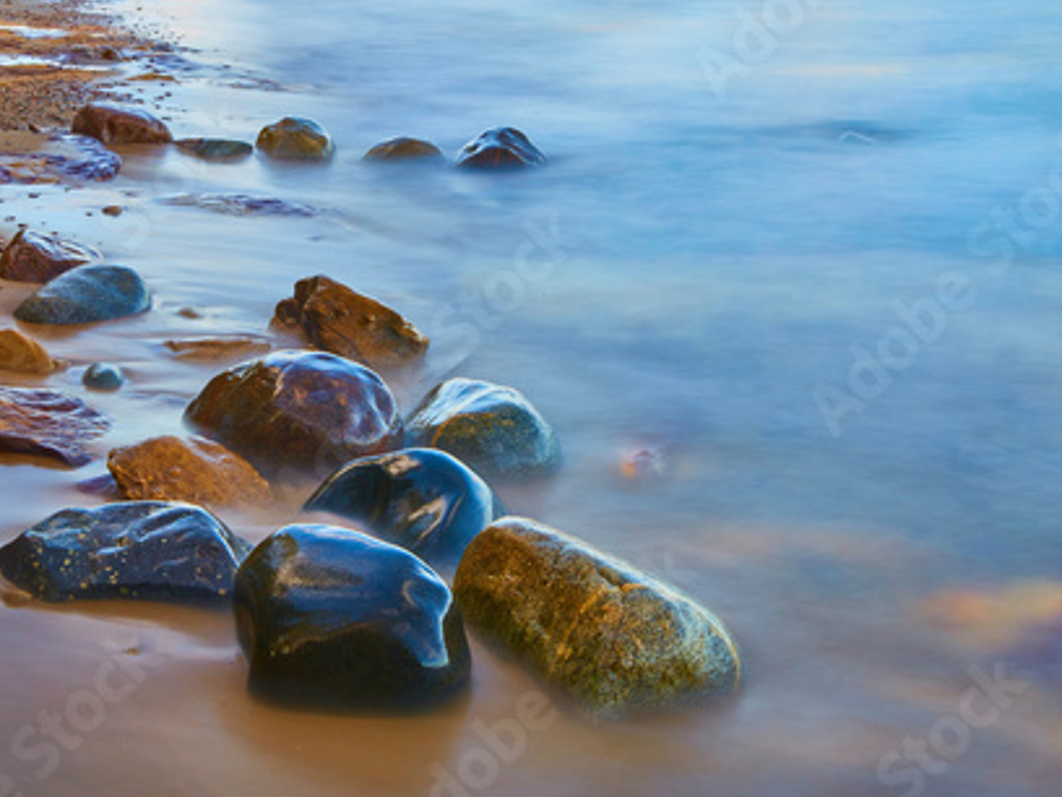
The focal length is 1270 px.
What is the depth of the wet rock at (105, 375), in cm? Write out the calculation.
Endpoints: (82, 376), (124, 376)
Actual size ~ 12.9 cm
Apparent size = 124 - 82 = 42 px
Distance from the camera = focal length * actual size / apparent size = 1270 * 12.9 / 42 = 390.1 cm
